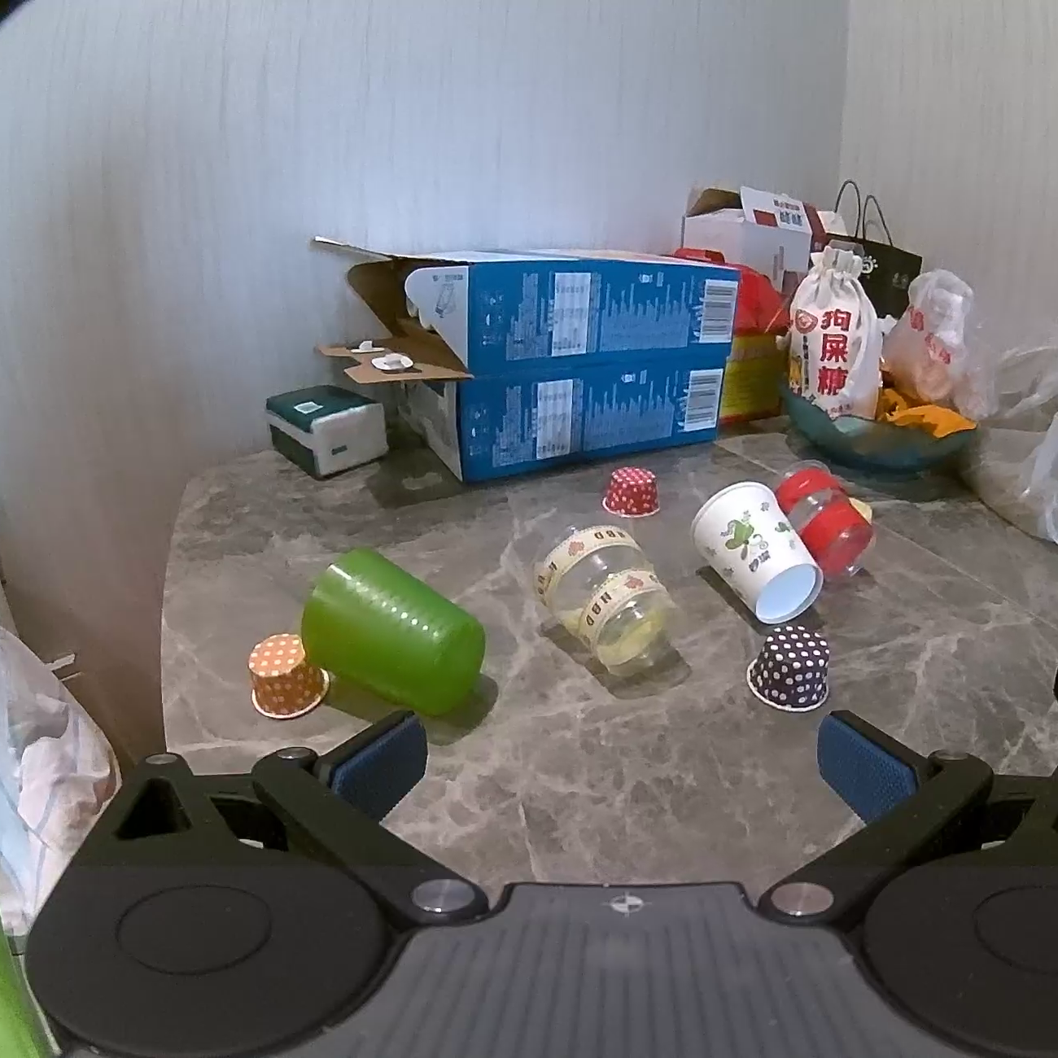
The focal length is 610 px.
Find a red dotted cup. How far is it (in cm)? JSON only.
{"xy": [631, 490], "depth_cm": 49.5}
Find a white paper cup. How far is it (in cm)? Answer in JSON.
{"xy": [745, 534], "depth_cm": 38.1}
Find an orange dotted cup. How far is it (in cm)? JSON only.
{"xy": [288, 684], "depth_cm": 28.6}
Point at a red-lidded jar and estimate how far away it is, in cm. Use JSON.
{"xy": [831, 526], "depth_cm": 40.9}
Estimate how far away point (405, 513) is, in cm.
49.0
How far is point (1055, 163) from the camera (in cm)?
59.6
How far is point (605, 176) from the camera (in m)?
0.70
